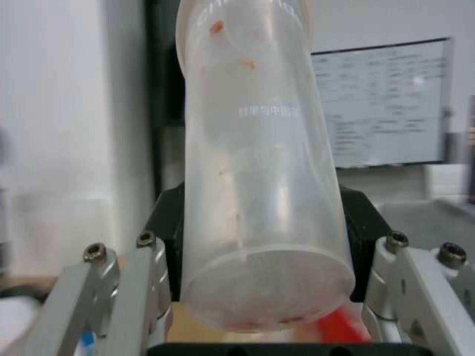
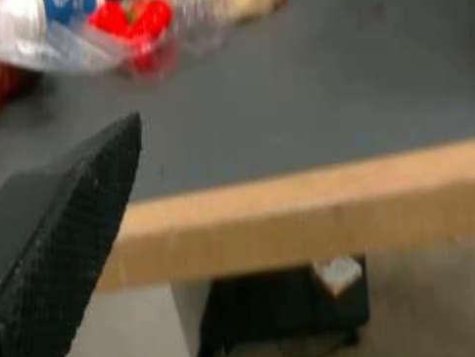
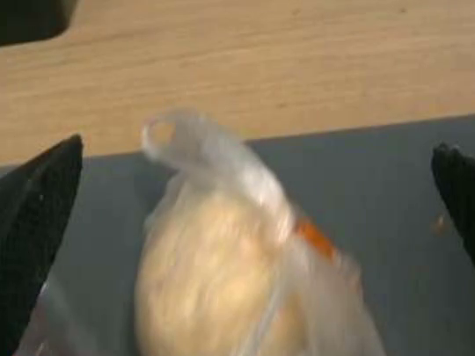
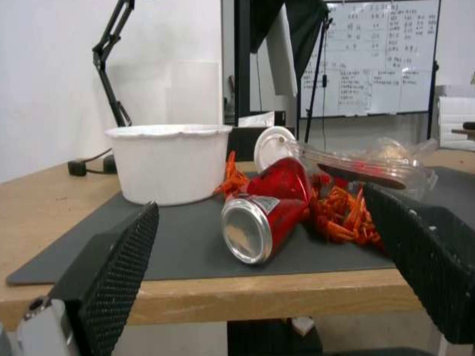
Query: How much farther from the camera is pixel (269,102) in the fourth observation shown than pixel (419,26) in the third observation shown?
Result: 88.3 inches.
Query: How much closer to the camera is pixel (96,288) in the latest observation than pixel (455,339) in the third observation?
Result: 5.1 inches.
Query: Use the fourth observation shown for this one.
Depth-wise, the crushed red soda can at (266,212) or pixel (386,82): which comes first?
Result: The crushed red soda can at (266,212).
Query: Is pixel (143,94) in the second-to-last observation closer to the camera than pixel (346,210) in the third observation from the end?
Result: No.
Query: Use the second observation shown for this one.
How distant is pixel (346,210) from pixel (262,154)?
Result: 2.5 inches.
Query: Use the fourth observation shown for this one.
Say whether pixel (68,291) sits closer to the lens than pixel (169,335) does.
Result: Yes.
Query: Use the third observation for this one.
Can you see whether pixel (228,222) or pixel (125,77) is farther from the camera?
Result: Pixel (125,77).
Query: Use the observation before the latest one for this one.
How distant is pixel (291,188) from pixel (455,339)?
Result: 3.9 inches.
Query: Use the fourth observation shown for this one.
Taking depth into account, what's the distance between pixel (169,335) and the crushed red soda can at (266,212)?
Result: 36.3 inches.
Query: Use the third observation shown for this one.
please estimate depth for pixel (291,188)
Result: 10.0 inches.
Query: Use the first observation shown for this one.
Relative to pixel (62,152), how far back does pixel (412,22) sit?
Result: 49.4 inches.
